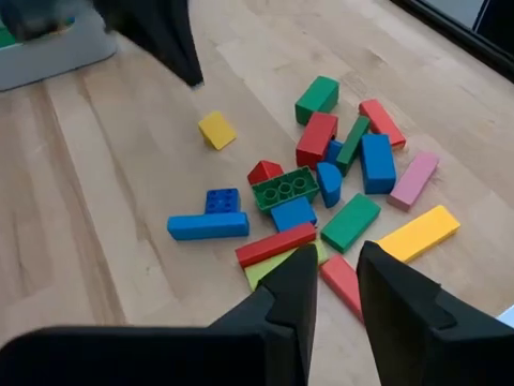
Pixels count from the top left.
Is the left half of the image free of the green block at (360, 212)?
yes
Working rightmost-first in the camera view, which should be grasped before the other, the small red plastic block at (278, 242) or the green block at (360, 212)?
the green block
